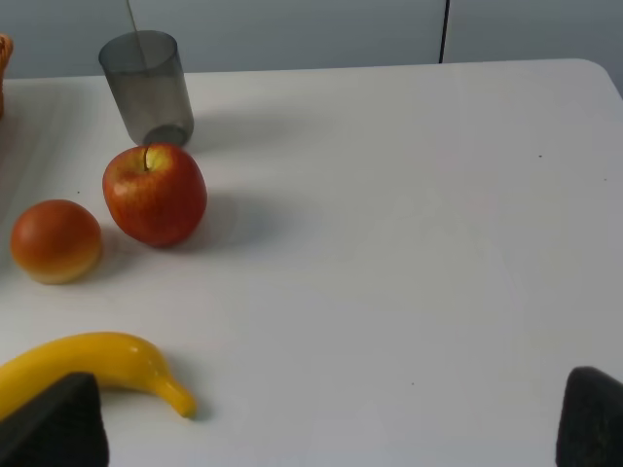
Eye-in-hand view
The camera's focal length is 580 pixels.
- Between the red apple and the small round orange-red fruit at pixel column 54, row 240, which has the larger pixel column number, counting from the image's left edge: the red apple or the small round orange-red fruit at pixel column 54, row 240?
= the red apple
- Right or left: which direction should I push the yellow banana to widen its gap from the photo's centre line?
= left
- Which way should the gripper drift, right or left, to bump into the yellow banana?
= left
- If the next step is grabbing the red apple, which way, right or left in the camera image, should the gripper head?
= left
